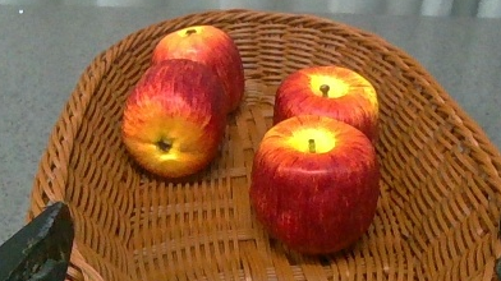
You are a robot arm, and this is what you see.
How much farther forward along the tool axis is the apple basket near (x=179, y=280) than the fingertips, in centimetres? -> Roughly 10.1 centimetres.
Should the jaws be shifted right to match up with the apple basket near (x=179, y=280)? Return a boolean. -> False
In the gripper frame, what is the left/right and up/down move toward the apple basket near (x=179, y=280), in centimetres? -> Left 3.5 centimetres and down 13.7 centimetres.
